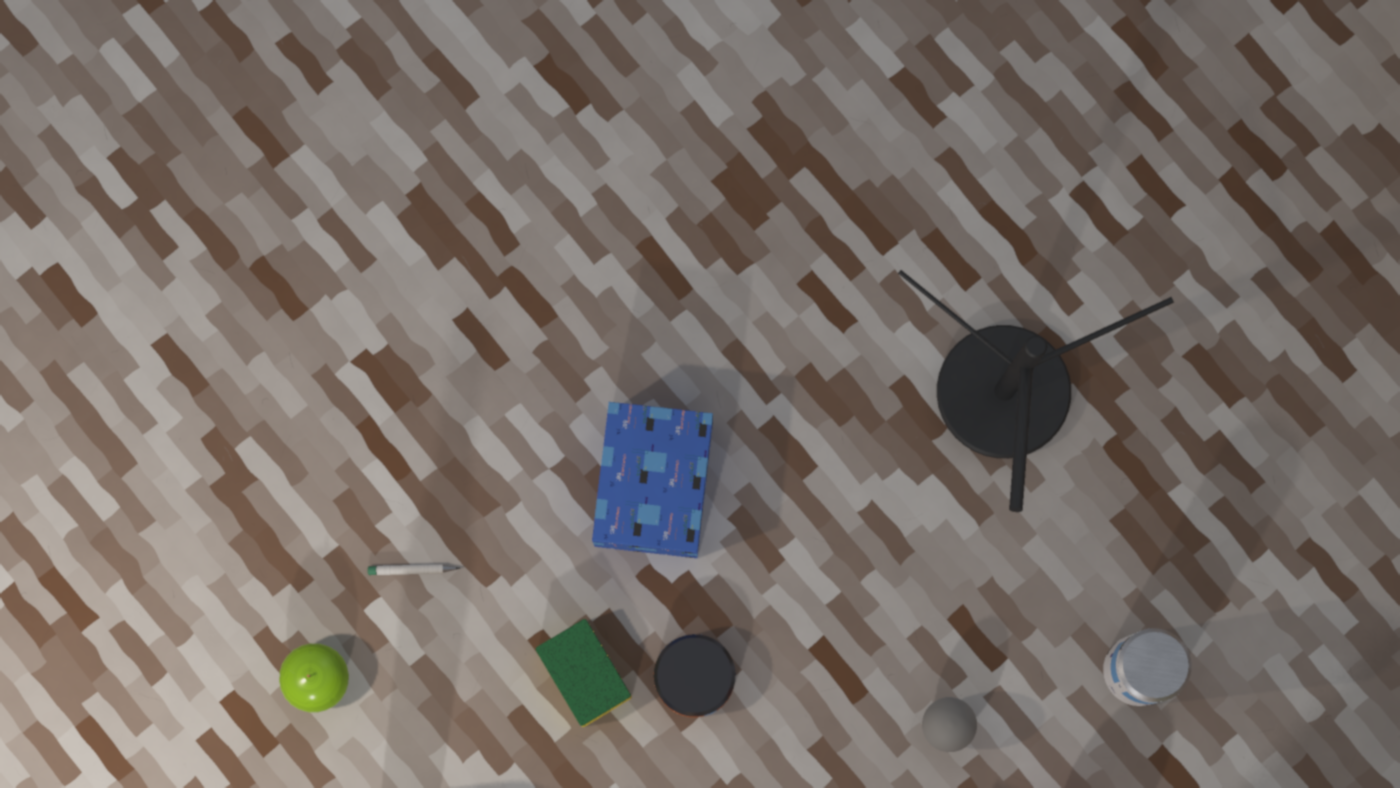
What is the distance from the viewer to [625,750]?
278.1 centimetres

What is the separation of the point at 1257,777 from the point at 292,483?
1.06m

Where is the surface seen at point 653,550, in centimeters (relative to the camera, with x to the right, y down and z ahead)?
(-4.8, 16.3, 277.7)

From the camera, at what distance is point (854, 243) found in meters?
2.86

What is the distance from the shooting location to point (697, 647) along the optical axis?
276.2 centimetres

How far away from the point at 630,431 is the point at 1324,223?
78.1cm

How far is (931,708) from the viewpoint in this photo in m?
2.75

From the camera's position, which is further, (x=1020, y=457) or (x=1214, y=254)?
(x=1214, y=254)

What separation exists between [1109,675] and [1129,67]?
66.1cm

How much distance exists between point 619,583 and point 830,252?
0.42 meters

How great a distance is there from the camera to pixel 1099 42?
2.90 metres

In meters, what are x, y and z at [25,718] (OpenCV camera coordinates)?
(-0.704, 0.339, 2.788)

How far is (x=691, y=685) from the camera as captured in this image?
275.6cm

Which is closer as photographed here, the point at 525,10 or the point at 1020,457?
the point at 1020,457

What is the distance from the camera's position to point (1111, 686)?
2762 millimetres

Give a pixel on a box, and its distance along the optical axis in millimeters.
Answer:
(652,480), 2754 millimeters

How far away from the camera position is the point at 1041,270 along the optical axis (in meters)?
2.86
